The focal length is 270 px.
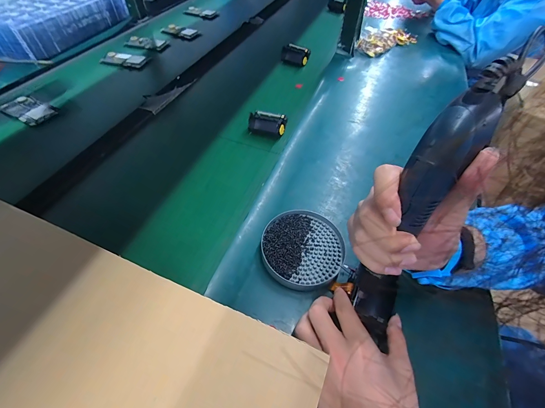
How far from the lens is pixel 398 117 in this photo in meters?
0.615

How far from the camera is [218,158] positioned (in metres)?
0.512

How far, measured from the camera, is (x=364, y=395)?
0.238 meters

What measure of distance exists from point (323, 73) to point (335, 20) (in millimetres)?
423

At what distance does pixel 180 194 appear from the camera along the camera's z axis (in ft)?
1.578

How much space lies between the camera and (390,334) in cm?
29.2

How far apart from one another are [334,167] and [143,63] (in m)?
0.586

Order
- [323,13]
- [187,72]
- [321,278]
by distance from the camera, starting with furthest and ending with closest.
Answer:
[323,13], [187,72], [321,278]

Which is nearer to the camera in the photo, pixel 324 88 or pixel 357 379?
pixel 357 379

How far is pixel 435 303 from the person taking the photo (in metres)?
0.349

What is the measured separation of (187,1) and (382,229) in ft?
4.014

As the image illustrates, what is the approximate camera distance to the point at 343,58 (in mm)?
752

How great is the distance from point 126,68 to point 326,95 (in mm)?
530

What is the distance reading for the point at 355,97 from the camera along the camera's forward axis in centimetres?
64.6

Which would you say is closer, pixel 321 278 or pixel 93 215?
pixel 321 278

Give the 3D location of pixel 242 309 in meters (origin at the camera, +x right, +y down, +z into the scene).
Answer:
(-0.037, 0.129, 0.329)

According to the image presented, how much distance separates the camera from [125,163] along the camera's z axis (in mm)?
545

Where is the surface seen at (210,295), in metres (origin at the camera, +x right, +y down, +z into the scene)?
(-0.077, 0.114, 0.338)

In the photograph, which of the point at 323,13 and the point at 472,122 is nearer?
the point at 472,122

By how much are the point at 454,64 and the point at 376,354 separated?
89.5 centimetres

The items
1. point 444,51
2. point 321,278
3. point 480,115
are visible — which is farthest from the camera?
point 444,51

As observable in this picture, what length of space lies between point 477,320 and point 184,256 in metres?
0.400

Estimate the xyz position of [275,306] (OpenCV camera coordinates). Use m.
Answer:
(0.004, 0.128, 0.337)
